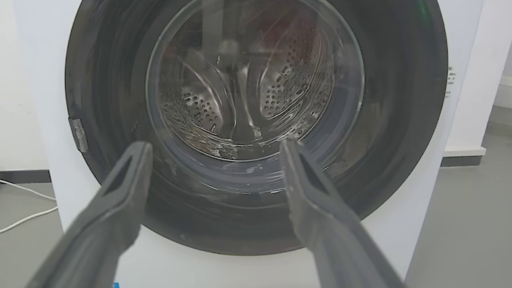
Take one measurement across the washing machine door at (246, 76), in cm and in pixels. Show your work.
True size ≈ 47.8 cm
Opposite edges: (65, 76), (445, 76)
Apparent size = 445 - 65 = 380 px
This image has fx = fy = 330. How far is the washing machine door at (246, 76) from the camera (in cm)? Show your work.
Distance = focal length · true size / apparent size = 330 · 47.8 / 380 = 41.5 cm
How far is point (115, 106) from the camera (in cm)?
43.7
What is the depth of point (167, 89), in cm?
48.2
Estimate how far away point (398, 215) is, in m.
0.551
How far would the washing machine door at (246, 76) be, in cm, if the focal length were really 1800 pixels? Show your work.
Distance = focal length · true size / apparent size = 1800 · 47.8 / 380 = 226.4 cm
